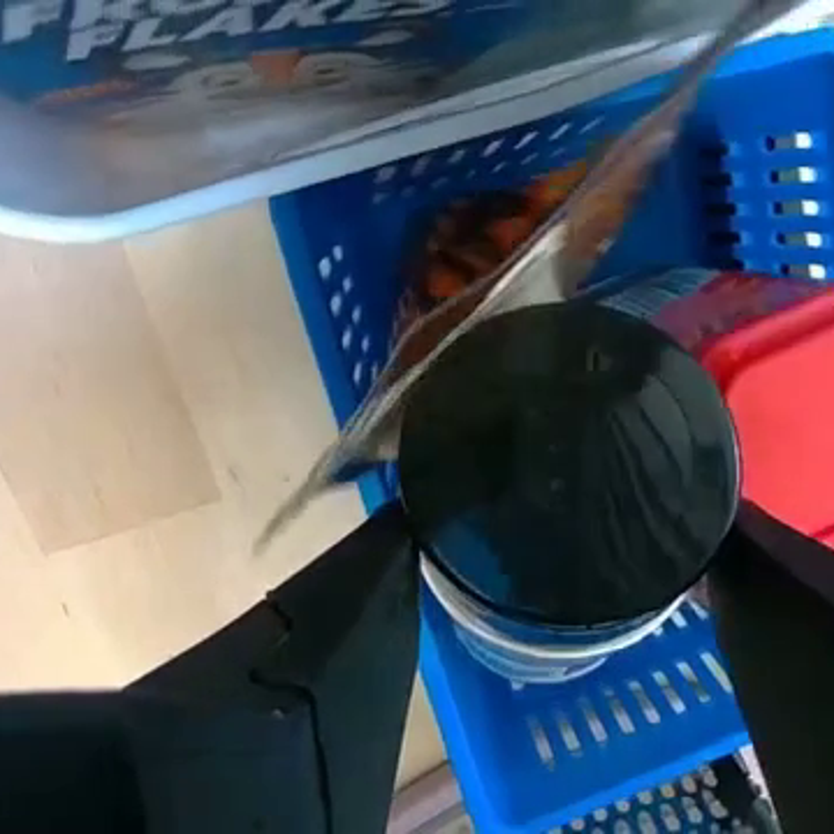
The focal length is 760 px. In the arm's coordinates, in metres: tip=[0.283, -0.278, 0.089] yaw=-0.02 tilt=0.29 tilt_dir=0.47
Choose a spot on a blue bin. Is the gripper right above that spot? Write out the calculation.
Blue bin: at (566, 744)
Spot straight below the gripper: (581, 538)
Error right in the image ≈ 0.019 m
Error up in the image ≈ -0.078 m
Image right, in the arm's axes = (cos(yaw), sin(yaw)) = (cos(-0.02), sin(-0.02)) = (1.000, -0.020)
Image up, in the arm's axes = (-sin(yaw), cos(yaw)) = (0.020, 1.000)
Move = error right × image right + error up × image up = 0.019 × (1.000, -0.020) + (-0.078) × (0.020, 1.000) = (0.017, -0.078) m
Target = tip + move = (0.283, -0.278) + (0.017, -0.078) = (0.300, -0.356) m
Length of the move = √(0.017² + (-0.078)²) = 0.080 m
Lined up (within 0.02 m)? 0.080 ≥ 0.02, so no
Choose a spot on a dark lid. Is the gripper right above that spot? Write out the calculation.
Dark lid: at (566, 448)
Spot straight below the gripper: (581, 538)
Error right in the image ≈ -0.007 m
Error up in the image ≈ 0.018 m
Image right, in the arm's axes = (cos(yaw), sin(yaw)) = (cos(-0.02), sin(-0.02)) = (1.000, -0.020)
Image up, in the arm's axes = (-sin(yaw), cos(yaw)) = (0.020, 1.000)
Move = error right × image right + error up × image up = -0.007 × (1.000, -0.020) + 0.018 × (0.020, 1.000) = (-0.007, 0.018) m
Target = tip + move = (0.283, -0.278) + (-0.007, 0.018) = (0.276, -0.260) m
Length of the move = √((-0.007)² + 0.018²) = 0.019 m
Lined up (within 0.02 m)? 0.019 < 0.02, so yes
